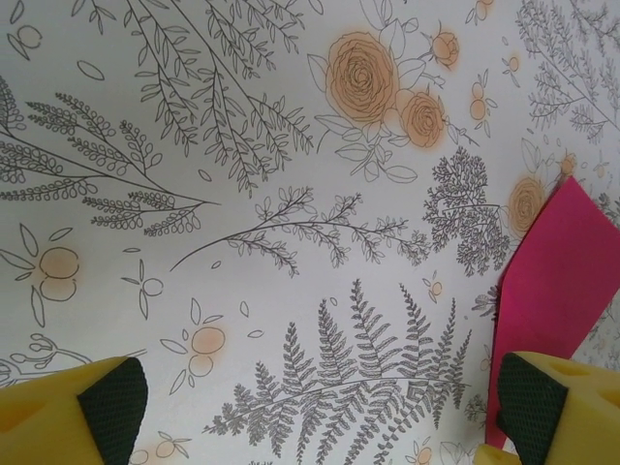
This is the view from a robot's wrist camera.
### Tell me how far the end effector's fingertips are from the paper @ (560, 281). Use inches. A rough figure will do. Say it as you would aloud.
ten inches

